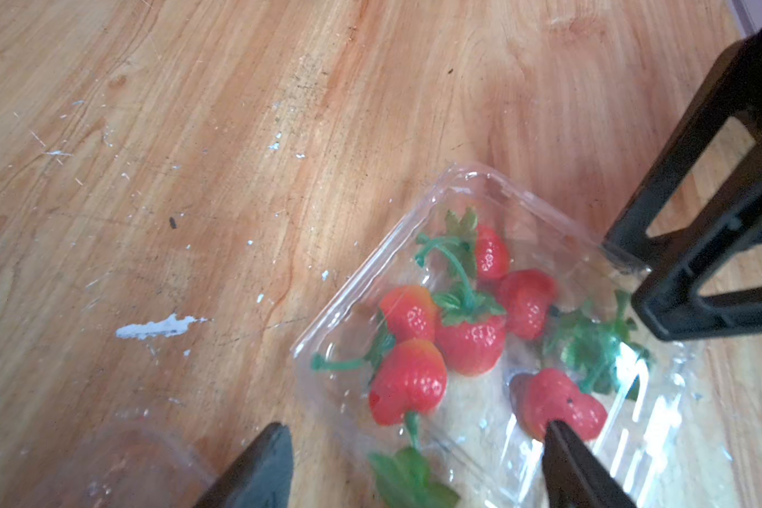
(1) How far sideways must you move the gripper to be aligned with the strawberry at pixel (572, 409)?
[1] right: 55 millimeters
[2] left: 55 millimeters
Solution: 1
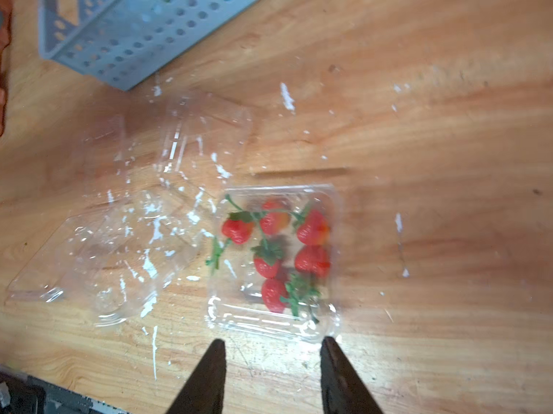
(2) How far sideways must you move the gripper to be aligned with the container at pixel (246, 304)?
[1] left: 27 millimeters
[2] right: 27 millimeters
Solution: 1
